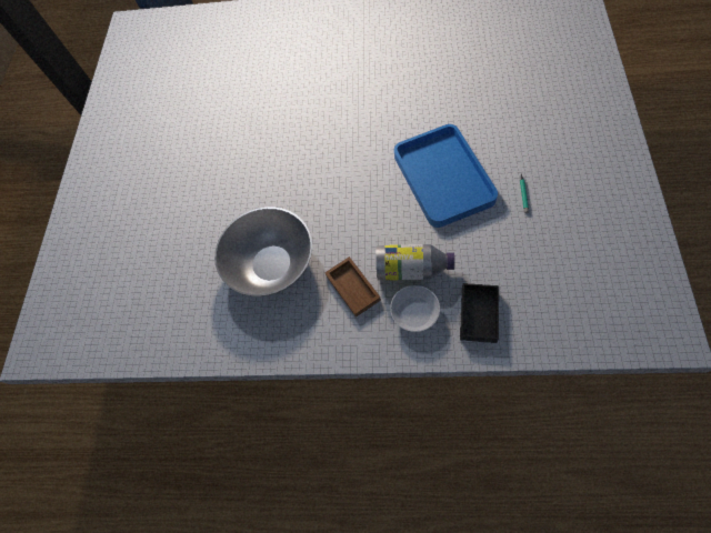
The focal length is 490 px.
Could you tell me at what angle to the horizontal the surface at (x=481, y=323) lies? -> 0°
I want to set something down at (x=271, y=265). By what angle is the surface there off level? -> 0°
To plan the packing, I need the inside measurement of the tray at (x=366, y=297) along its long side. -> 3.4 inches
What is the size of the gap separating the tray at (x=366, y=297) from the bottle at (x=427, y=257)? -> 0.5 inches
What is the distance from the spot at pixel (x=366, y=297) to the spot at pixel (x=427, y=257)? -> 5.2 inches
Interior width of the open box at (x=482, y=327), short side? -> 2.2 inches
